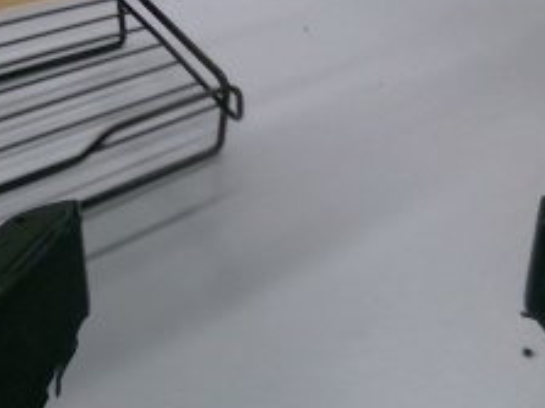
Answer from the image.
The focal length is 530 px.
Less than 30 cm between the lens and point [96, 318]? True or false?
True.
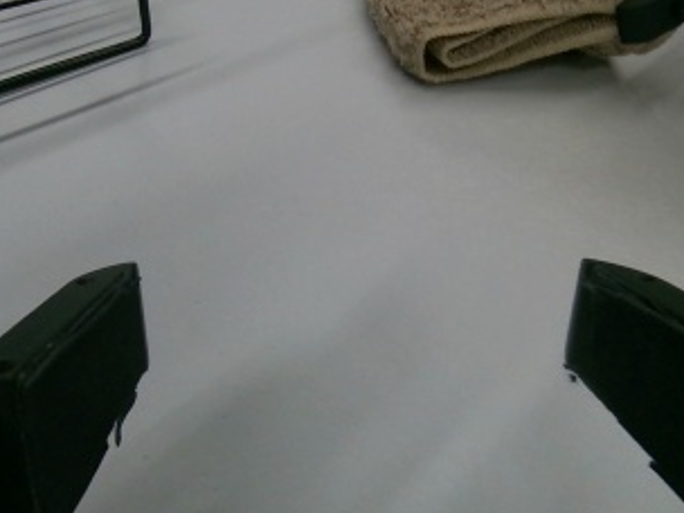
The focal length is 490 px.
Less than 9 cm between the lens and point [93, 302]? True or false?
True.
